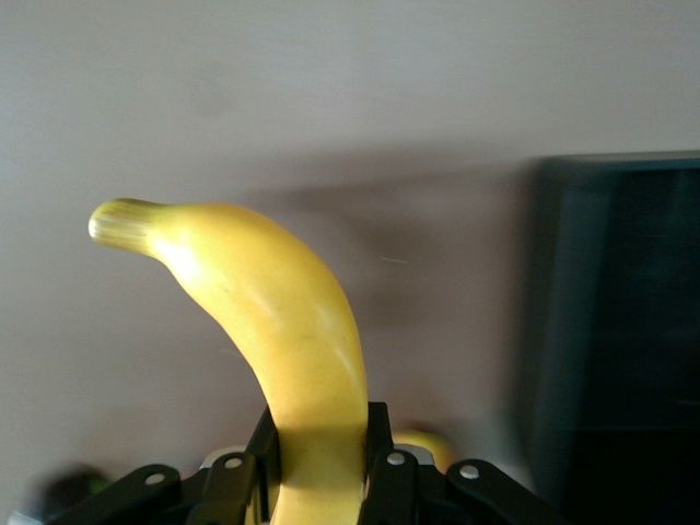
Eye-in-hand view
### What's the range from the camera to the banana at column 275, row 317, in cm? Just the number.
12.8

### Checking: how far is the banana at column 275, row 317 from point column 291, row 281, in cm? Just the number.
1.2

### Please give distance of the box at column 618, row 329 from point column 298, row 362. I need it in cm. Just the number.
28.4

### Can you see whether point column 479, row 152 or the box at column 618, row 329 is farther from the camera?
box at column 618, row 329

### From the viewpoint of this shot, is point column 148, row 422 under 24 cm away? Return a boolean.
False

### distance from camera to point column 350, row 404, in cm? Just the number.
13.5

